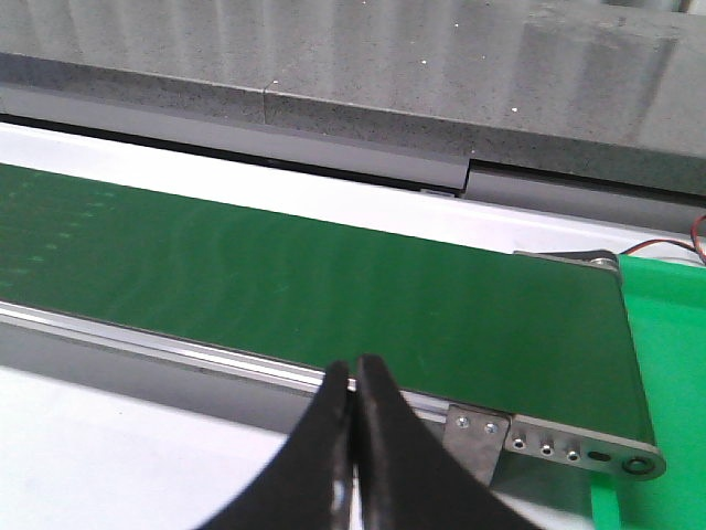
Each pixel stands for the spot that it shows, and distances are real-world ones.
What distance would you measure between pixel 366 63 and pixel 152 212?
36.0 cm

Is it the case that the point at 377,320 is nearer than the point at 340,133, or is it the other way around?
the point at 377,320

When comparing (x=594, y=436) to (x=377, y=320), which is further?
(x=377, y=320)

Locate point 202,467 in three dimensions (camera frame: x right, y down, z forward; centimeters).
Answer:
(-9.4, 13.7, 34.8)

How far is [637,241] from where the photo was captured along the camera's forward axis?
0.56 m

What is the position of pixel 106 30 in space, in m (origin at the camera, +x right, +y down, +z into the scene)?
(-0.319, -0.291, 0.720)

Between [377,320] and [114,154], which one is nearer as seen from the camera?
[377,320]

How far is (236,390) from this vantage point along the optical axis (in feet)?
1.15

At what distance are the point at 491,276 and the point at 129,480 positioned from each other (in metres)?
0.28

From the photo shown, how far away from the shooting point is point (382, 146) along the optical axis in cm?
61.4

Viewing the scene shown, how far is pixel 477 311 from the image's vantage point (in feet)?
1.21

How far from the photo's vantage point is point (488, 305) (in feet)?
1.23

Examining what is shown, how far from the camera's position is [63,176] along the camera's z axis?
476mm

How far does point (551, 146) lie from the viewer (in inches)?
21.42

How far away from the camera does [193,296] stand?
1.202 ft

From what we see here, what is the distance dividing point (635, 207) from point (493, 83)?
21.2cm

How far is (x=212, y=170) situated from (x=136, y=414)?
0.34 meters

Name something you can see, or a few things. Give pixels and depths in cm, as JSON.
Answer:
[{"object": "green tray", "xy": [662, 366], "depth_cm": 42.6}]
